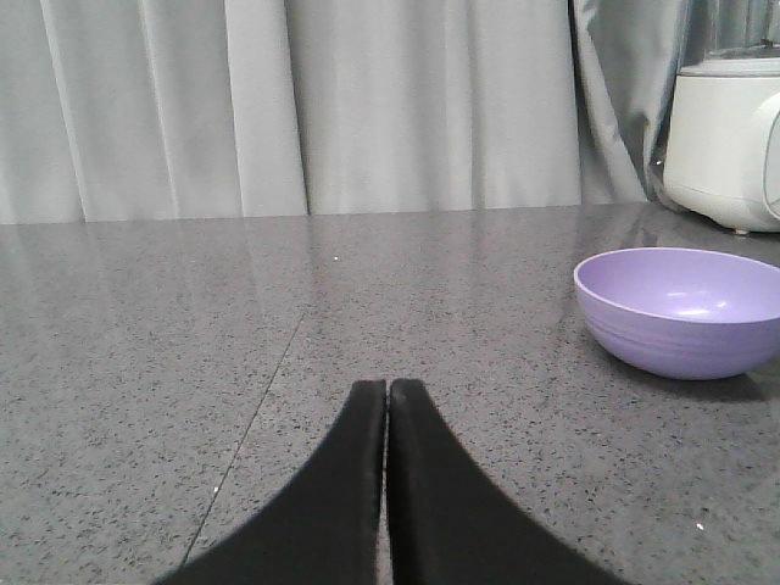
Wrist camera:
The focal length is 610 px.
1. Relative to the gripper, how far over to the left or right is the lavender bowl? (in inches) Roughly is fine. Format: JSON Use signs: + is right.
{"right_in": 7}
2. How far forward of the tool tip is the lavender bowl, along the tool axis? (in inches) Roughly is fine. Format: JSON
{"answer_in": 12}
